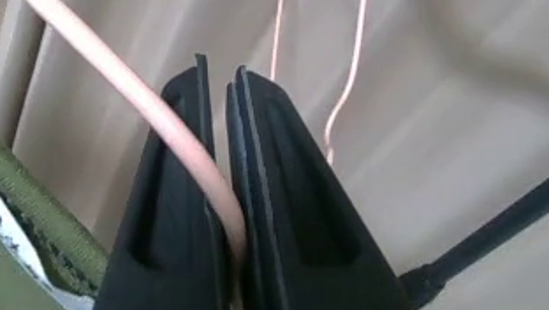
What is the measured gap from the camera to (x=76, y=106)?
0.873 meters

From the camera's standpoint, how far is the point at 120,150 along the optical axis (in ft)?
2.921

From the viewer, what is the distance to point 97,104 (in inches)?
33.57

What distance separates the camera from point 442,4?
622 mm

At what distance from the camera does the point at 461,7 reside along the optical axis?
0.618 metres

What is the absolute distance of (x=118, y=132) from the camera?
0.871 meters
